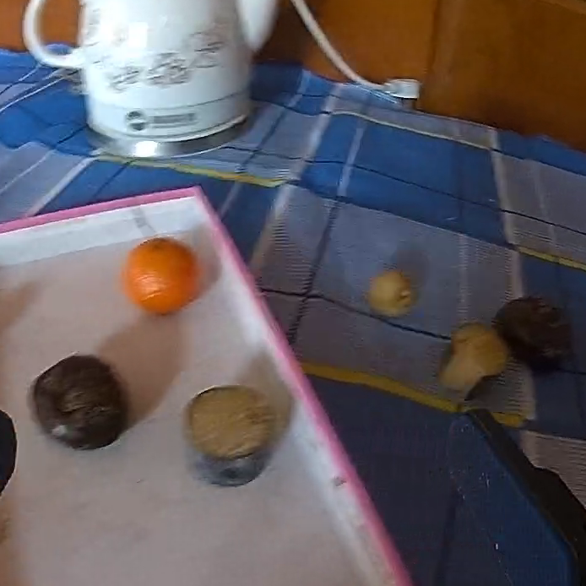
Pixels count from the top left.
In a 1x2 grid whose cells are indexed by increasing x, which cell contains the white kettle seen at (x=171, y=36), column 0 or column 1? Column 0.
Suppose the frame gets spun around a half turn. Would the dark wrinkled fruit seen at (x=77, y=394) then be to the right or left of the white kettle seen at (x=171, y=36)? Right.
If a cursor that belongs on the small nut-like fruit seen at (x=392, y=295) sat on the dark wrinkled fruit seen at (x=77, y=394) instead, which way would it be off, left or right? Left.
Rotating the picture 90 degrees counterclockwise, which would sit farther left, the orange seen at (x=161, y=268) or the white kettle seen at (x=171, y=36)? The white kettle.
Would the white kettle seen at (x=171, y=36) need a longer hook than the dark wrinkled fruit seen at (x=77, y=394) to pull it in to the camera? Yes.
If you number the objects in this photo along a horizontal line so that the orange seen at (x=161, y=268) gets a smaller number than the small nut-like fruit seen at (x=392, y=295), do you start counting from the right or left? Left.
